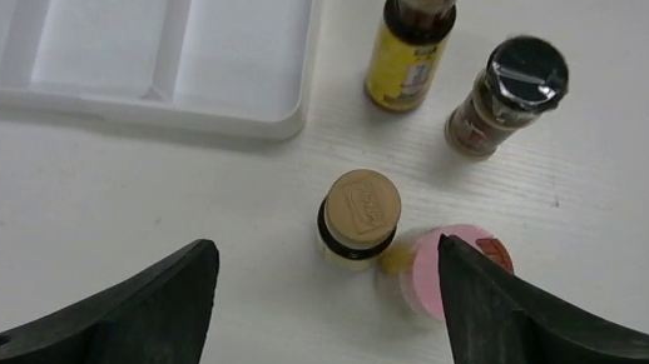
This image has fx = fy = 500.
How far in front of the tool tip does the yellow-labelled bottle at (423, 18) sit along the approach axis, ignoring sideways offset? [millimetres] 126 millimetres or so.
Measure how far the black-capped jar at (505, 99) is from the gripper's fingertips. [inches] About 5.4 inches straight-line.
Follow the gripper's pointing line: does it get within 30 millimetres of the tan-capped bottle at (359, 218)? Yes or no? Yes.
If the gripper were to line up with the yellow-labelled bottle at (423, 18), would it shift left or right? Should be right.
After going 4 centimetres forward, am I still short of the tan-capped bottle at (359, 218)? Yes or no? No.
